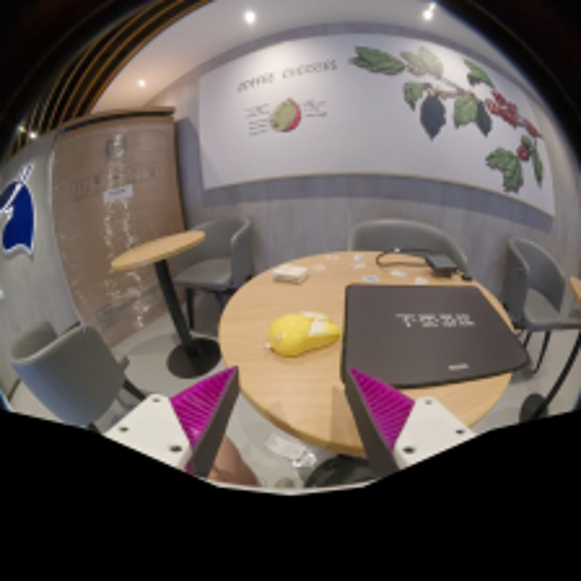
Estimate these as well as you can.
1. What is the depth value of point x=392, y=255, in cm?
57.1 centimetres
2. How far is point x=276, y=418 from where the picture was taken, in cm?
19.4 centimetres
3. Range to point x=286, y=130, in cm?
122.0 centimetres
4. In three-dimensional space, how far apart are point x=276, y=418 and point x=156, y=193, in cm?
203.9 centimetres
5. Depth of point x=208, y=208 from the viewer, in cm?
181.0 centimetres
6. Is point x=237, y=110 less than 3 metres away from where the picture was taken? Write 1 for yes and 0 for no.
1
